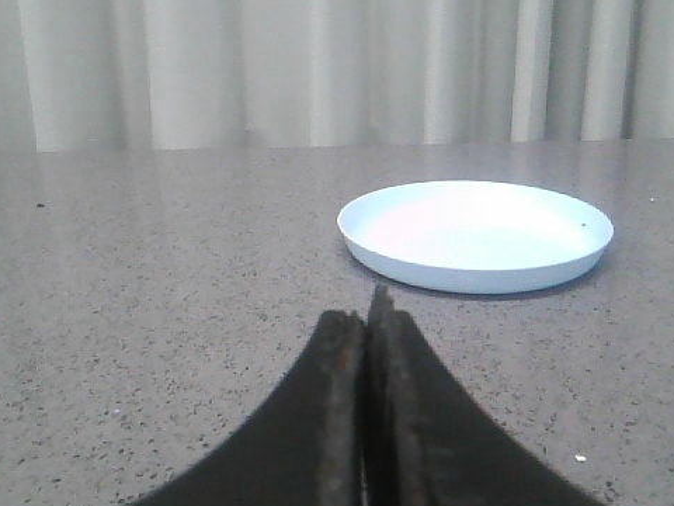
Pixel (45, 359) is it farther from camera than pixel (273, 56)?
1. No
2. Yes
1
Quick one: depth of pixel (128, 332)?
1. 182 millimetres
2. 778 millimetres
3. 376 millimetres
3
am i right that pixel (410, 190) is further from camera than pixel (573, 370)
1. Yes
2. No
1
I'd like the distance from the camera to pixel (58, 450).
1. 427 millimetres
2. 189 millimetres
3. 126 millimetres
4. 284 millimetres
4
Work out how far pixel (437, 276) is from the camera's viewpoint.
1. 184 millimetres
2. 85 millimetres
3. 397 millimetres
3
